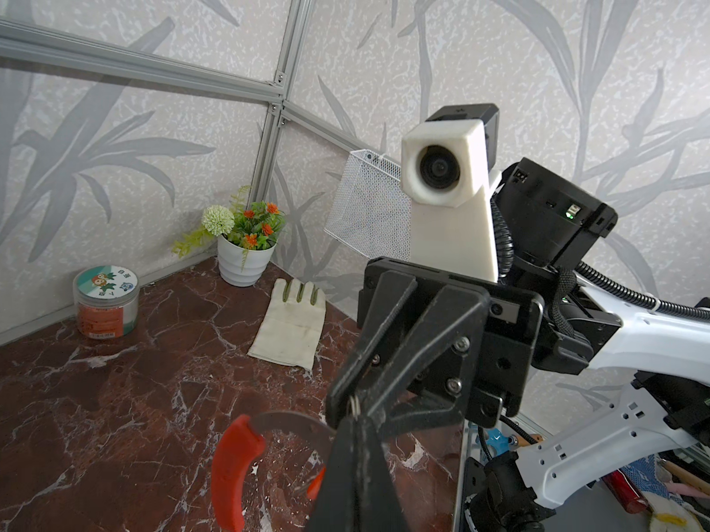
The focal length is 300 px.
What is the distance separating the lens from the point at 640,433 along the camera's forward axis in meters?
0.347

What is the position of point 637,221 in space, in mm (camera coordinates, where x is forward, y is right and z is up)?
(545, 519, 78)

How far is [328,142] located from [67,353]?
616 mm

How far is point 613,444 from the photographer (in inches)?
14.32

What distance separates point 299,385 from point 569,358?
1.537ft

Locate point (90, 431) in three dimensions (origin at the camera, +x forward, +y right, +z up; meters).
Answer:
(0.403, -0.355, -0.207)

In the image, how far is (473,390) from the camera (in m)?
0.156

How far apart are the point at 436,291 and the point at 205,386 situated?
491mm

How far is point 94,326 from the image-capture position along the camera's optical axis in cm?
48.0

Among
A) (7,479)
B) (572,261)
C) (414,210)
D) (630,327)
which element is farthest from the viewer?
(7,479)

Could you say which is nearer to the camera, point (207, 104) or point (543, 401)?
point (207, 104)

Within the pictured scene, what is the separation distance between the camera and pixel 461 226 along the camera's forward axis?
0.514ft

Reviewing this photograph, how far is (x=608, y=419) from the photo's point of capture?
37.7 centimetres

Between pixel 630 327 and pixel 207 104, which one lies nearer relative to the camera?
pixel 630 327

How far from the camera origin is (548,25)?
0.509 meters

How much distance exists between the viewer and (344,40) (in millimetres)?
642

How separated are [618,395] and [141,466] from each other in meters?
0.629

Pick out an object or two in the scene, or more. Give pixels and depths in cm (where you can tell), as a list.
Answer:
- glove (290, 322): 68.0 cm
- red pliers (234, 464)
